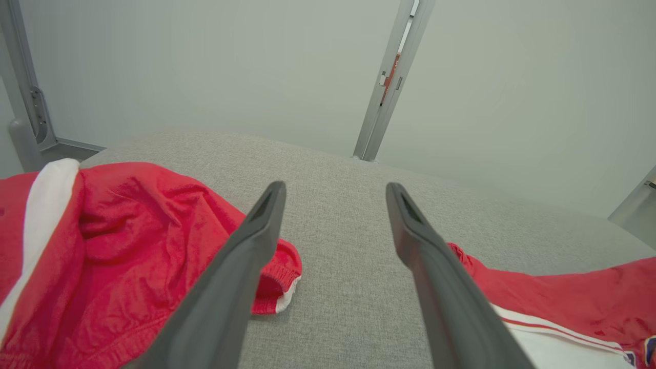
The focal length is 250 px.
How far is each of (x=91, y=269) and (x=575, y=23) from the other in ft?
3.330

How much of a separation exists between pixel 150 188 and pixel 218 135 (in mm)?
262

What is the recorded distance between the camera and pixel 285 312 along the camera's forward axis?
19.4cm

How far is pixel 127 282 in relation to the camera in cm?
16.4

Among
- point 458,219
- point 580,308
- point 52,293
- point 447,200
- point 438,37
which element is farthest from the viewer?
point 438,37

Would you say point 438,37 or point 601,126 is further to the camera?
point 601,126

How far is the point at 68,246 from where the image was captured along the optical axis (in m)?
0.157

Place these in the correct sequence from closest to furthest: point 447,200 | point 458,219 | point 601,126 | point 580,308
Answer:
1. point 580,308
2. point 458,219
3. point 447,200
4. point 601,126

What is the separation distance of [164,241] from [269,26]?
61.1 centimetres

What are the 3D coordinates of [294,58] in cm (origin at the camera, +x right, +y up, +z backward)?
(-8.2, 31.3, -66.2)

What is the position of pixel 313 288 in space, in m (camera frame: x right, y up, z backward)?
(-0.011, -0.097, -0.216)

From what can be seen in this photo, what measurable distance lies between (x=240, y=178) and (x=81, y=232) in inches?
6.45

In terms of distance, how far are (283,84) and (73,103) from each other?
65.5 cm

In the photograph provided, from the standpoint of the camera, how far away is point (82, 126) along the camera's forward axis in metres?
0.767

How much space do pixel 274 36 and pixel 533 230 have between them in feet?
2.258

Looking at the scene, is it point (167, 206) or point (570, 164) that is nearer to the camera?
point (167, 206)

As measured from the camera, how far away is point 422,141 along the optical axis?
2.510 ft

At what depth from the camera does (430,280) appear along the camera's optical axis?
6.6 centimetres

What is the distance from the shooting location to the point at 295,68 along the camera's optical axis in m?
0.675

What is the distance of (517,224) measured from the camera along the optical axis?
15.37 inches

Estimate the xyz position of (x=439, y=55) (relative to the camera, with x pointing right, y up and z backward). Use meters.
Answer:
(0.299, 0.317, -0.647)

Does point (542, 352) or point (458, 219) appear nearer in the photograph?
point (542, 352)

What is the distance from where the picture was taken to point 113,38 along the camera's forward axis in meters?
0.645
